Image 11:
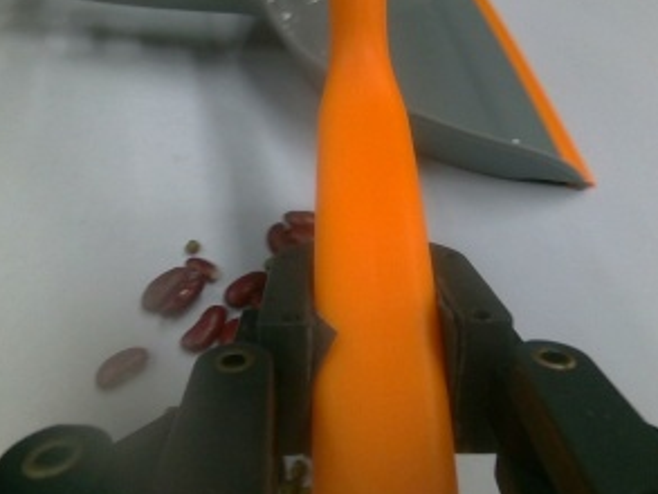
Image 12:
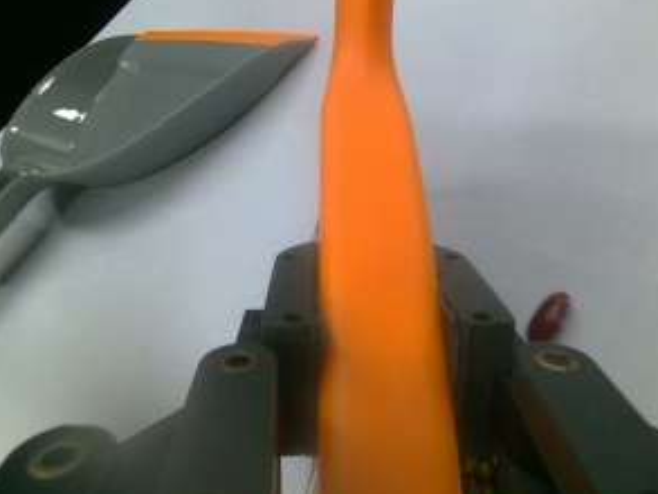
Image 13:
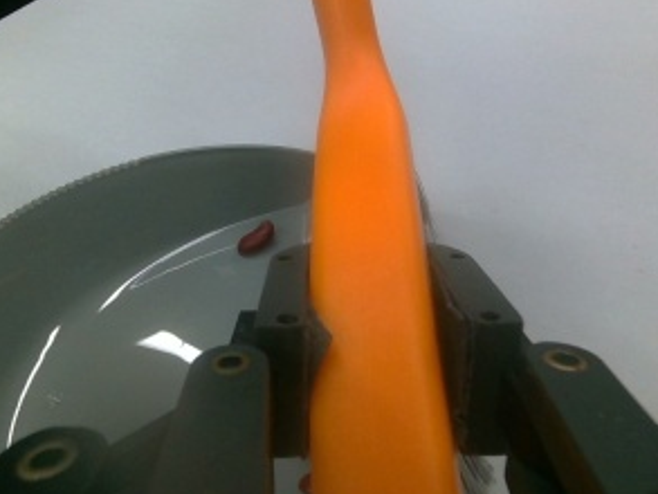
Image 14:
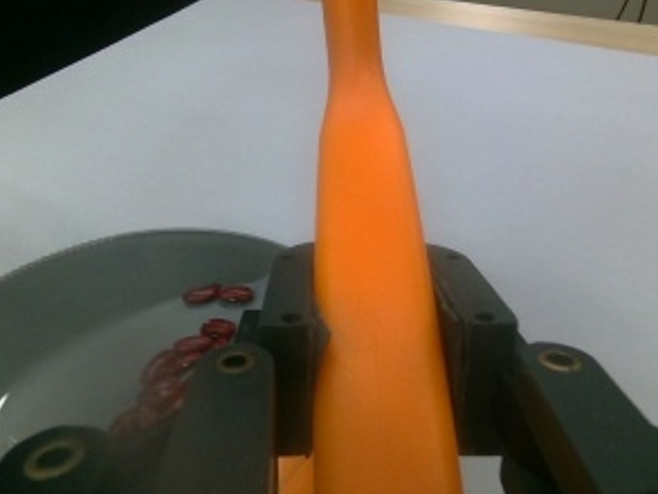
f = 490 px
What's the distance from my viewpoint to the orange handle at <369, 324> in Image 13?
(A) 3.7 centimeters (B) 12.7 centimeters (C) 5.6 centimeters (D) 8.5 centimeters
(D)
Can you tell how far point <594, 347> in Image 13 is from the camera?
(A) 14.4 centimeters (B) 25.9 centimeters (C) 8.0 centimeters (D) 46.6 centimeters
(A)
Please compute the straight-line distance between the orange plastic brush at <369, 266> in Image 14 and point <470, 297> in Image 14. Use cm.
1.9 centimeters.
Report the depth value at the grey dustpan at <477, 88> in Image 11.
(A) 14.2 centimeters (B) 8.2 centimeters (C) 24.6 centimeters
(C)
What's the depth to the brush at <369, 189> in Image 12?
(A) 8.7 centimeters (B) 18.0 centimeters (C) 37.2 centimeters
(A)
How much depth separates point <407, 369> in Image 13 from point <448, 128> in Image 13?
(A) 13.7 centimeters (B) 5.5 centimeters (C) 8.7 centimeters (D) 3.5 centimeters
(A)
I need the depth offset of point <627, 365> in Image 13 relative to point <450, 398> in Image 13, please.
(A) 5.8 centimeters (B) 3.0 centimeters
(A)
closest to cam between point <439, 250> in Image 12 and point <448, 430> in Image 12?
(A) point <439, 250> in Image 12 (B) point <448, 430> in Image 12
(B)
